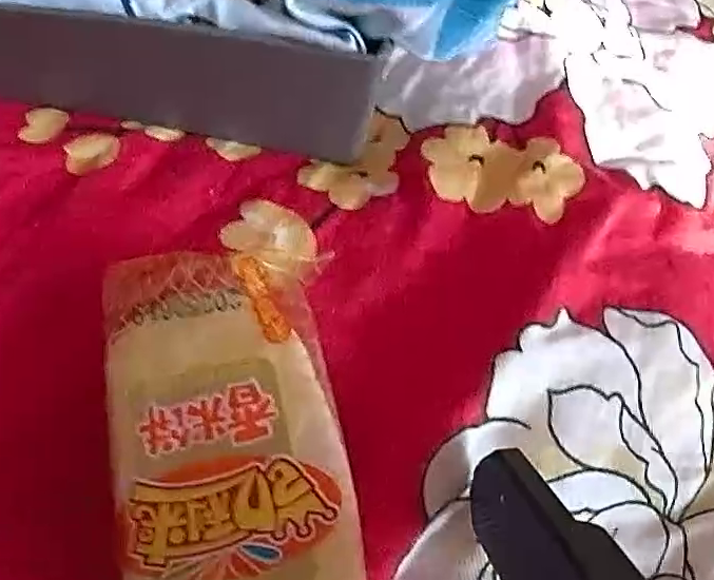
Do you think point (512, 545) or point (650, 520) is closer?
point (512, 545)

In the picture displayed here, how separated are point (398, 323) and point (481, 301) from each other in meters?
0.019

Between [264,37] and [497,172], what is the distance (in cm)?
6.8

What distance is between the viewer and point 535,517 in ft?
0.308

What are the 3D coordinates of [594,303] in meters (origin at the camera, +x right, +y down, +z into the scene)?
(0.056, 0.003, 0.144)

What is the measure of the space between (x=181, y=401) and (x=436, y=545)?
2.26 inches

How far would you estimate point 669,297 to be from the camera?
15.0cm

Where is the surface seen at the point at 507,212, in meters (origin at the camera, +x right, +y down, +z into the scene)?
(0.037, -0.018, 0.156)

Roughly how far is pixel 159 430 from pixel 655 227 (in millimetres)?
133

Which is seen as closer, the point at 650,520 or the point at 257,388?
the point at 257,388

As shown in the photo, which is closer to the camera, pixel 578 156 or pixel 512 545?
pixel 512 545

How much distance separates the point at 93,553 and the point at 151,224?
7.7 centimetres

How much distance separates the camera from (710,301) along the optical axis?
0.154m

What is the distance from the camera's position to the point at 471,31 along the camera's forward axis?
13.4 centimetres

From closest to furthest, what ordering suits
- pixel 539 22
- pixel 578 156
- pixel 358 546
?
1. pixel 358 546
2. pixel 578 156
3. pixel 539 22

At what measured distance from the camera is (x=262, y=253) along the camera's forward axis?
0.483ft

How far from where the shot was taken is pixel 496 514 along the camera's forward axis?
106mm

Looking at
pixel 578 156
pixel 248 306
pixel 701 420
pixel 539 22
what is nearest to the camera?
pixel 248 306

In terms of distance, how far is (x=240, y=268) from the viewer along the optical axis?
0.407 ft

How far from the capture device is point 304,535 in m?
0.094

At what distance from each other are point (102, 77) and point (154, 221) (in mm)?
42

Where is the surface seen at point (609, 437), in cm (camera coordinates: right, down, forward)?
(5.7, 3.2, 13.4)

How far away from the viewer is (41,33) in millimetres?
139
